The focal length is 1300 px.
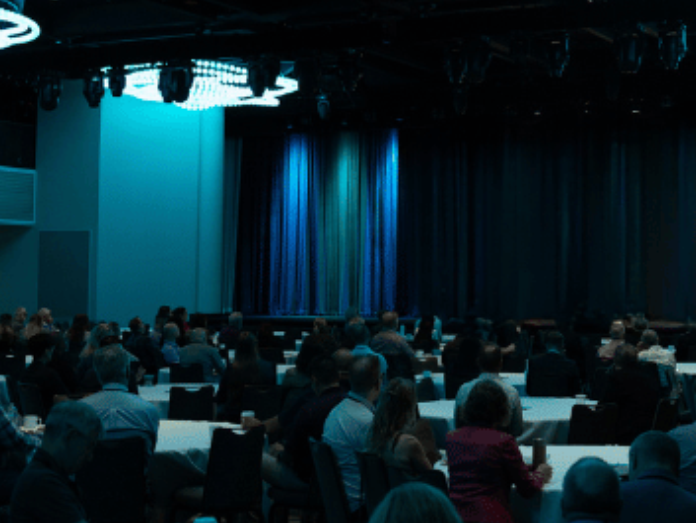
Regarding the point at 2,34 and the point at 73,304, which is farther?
the point at 73,304

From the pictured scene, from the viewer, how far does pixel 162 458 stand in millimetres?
7449

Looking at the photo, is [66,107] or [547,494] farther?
[66,107]

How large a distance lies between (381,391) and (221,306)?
21.8 meters

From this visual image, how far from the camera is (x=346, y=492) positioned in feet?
20.9

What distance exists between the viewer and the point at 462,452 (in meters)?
5.34

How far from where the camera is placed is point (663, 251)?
23.8 meters

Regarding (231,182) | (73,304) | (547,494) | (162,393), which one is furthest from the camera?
(231,182)

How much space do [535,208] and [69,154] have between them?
8689 millimetres

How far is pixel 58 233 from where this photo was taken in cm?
2412

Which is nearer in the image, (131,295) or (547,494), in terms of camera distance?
(547,494)

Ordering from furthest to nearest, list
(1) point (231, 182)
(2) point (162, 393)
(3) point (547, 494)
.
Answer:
(1) point (231, 182) > (2) point (162, 393) > (3) point (547, 494)

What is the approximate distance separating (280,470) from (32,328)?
8.92m

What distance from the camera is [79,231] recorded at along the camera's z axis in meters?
23.8

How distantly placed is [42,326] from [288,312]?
12.1 metres

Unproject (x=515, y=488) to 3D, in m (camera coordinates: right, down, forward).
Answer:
(0.72, 0.97, 5.56)

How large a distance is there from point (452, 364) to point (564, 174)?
13.2 meters

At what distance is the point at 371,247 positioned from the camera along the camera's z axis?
87.2 feet

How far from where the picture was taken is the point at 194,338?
1349cm

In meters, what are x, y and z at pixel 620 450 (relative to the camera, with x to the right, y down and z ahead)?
(1.47, 1.02, 6.91)

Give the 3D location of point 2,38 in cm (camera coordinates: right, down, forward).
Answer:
(-386, -252, 1503)

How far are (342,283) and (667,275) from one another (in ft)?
22.1

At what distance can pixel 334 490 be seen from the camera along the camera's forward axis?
618 centimetres
